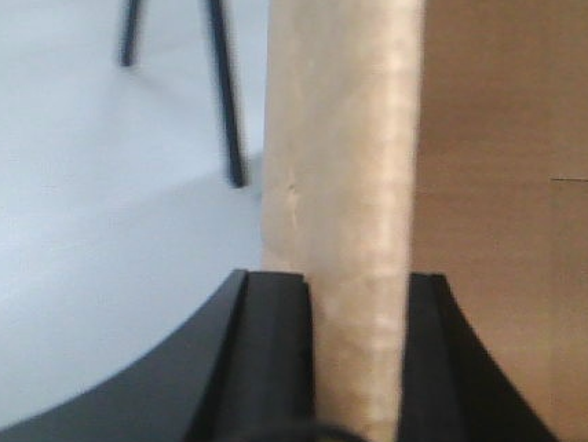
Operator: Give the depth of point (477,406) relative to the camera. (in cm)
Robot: 8 centimetres.
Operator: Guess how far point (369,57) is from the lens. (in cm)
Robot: 9 centimetres.
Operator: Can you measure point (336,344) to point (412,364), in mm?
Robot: 11 millimetres.
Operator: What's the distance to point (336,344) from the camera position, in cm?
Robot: 9 centimetres.
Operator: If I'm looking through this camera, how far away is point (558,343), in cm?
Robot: 34 centimetres.
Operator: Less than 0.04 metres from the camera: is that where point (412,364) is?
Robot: Nope.
